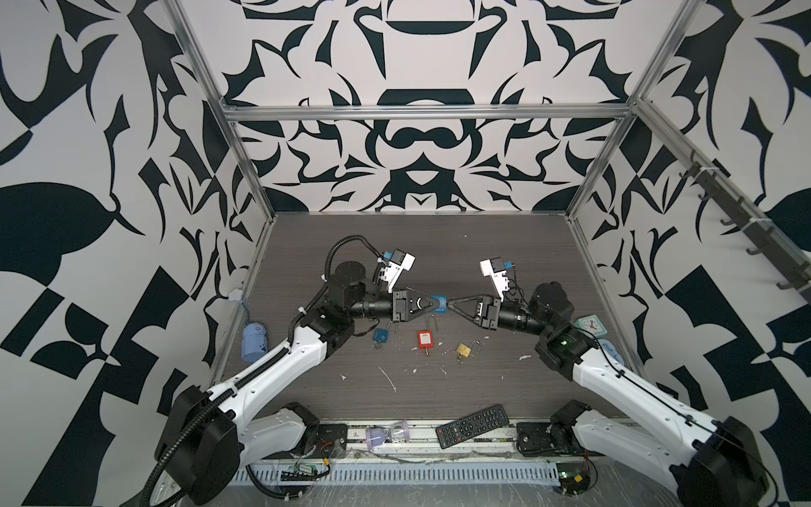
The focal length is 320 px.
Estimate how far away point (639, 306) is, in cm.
92.7
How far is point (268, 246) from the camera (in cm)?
118.9
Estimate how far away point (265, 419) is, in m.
0.572
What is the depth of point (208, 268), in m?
0.915
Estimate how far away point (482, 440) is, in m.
0.768
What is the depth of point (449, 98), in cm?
94.4
